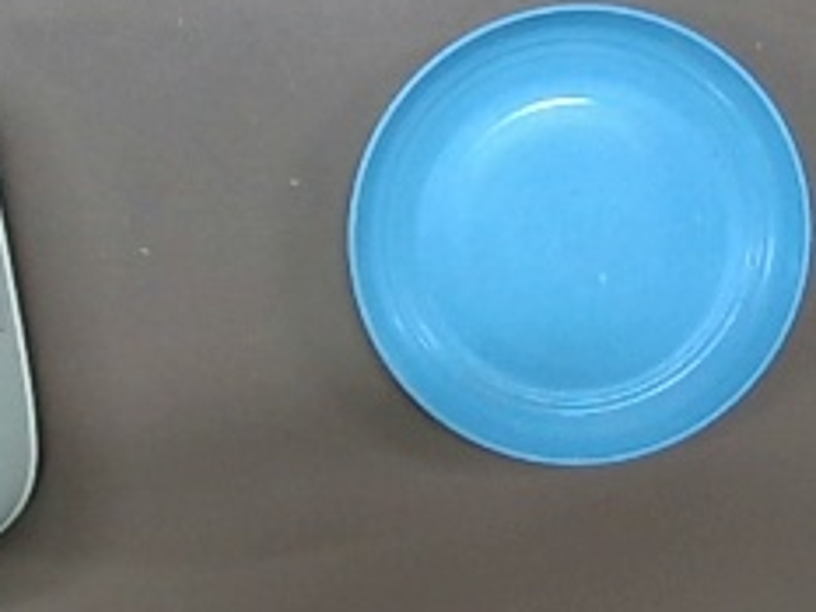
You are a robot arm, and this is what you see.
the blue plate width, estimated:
19.8 cm
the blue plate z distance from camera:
59.8 cm
